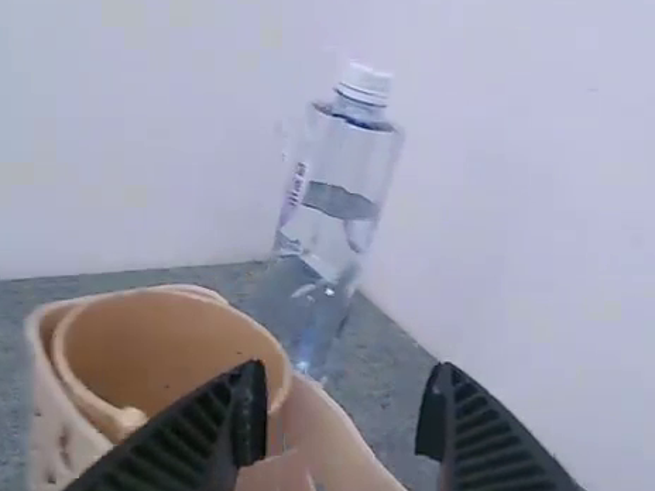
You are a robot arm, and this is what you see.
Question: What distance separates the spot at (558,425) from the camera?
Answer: 0.489 m

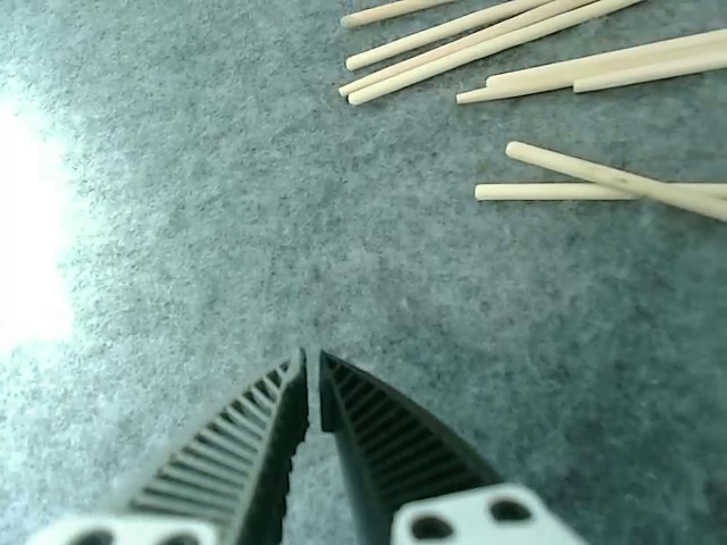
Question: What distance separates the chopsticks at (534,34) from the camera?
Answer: 0.199 m

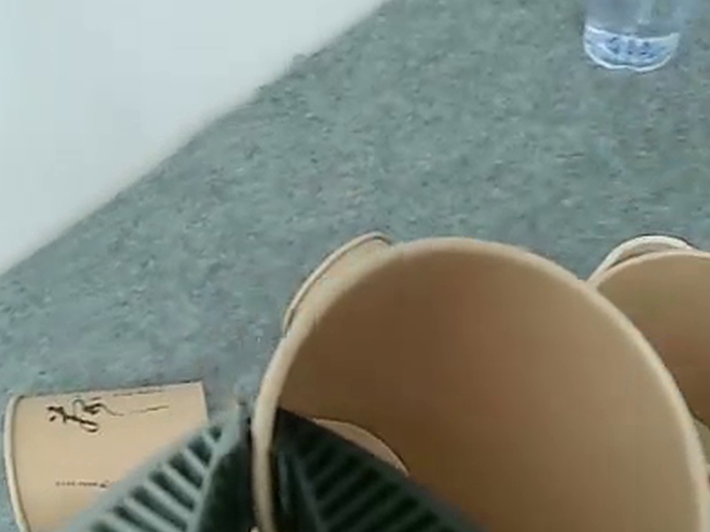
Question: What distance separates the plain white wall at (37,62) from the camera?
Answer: 0.440 m

